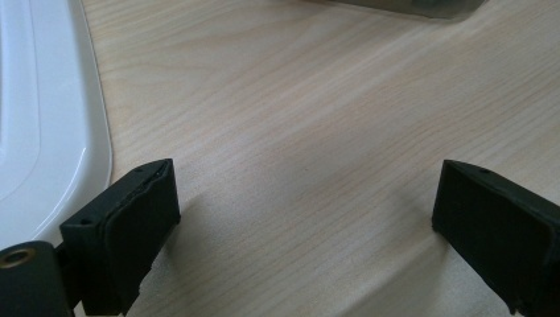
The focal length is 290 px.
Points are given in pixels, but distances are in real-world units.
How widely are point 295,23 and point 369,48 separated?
0.131 ft

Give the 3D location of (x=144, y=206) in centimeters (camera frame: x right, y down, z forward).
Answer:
(-3.3, 1.2, 7.1)

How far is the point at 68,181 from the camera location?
10.6cm

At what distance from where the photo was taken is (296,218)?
4.07 inches

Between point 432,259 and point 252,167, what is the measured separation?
0.234ft

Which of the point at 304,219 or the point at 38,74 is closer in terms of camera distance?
the point at 304,219

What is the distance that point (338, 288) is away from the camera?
0.093 m

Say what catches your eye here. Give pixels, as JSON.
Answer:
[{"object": "bin", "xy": [410, 4]}]

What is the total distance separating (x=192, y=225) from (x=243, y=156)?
0.106 feet

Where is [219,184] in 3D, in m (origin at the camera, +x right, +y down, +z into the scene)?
(-0.023, 0.010, 0.110)

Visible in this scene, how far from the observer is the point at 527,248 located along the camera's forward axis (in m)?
0.061

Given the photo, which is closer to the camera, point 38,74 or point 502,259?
point 502,259

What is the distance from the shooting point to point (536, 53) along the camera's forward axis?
13.6cm

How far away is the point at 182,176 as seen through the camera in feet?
0.365

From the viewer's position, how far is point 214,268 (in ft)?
0.316

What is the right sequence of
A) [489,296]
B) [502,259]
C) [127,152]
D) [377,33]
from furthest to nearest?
[377,33]
[127,152]
[489,296]
[502,259]

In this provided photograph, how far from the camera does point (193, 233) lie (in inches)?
4.00

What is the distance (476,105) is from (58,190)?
171 millimetres
